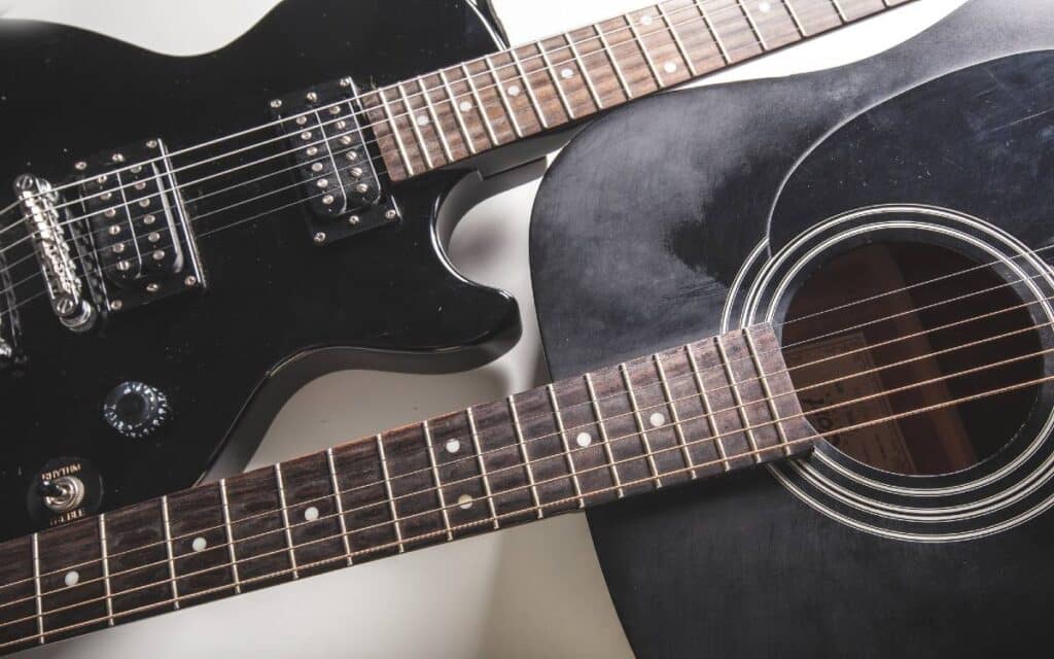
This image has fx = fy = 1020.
> For a two-finger grasp, how wide is the black speed knob located at (136, 409)?
Roughly 2.4 cm
> How far away does the sound hole located at (912, 356) sit from the point where this was shot?
Roughly 41.9 cm
> Please report the distance between the lens and the black speed knob located at (136, 409).
Roughly 36.0 cm
> Would you mind estimating how wide the sound hole located at (912, 356) is?
Roughly 10.5 cm
